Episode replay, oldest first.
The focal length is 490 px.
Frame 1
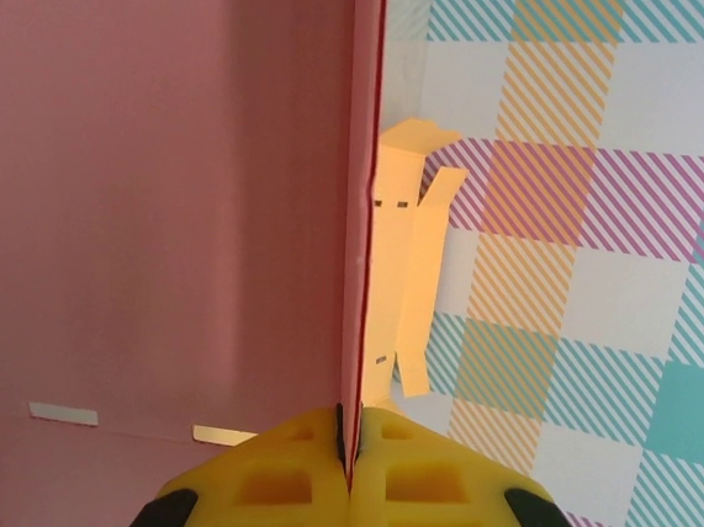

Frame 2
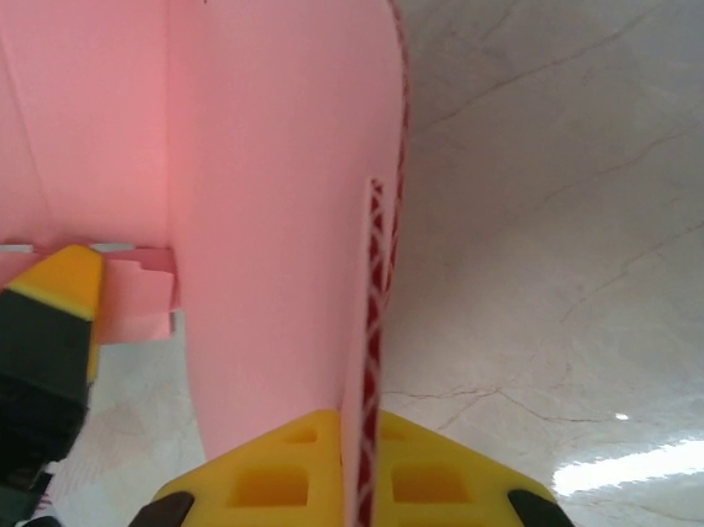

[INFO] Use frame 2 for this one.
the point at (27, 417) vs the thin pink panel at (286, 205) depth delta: 65 mm
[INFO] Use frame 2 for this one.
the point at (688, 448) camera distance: 117 mm
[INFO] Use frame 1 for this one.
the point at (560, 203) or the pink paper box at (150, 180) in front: The pink paper box at (150, 180)
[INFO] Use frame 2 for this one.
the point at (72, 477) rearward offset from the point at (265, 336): 385 mm
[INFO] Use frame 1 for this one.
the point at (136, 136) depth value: 108 mm
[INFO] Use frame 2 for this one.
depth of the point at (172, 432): 312 mm
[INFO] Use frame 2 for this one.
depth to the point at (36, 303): 190 mm
